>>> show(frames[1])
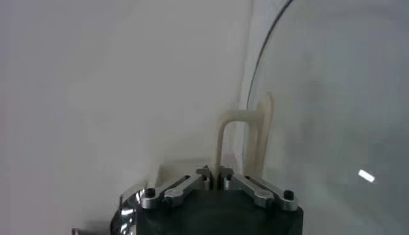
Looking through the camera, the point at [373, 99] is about 137 mm away.
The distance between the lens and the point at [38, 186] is 596 mm.
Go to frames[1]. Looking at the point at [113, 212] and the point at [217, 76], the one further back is the point at [113, 212].
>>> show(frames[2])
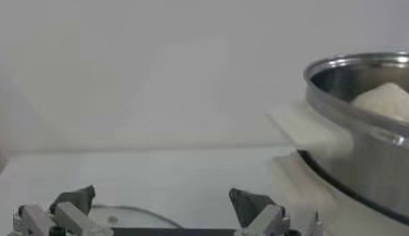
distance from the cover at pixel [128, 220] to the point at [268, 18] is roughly 403 mm
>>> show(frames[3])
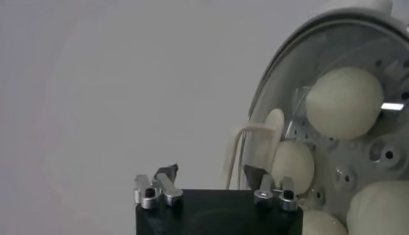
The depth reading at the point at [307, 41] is 220 mm.
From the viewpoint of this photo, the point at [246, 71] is 527 mm away.
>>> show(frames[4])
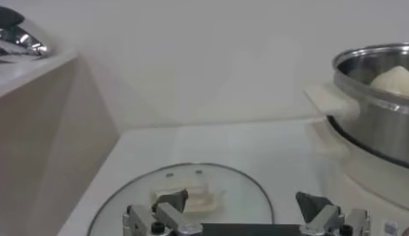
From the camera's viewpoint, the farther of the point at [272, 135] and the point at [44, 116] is the point at [44, 116].
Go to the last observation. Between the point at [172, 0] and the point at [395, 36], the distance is 507 mm.
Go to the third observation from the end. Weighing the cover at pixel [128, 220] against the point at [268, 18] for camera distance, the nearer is the cover at pixel [128, 220].
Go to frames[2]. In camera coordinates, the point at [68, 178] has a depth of 570 mm.
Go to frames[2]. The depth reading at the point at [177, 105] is 663 mm.
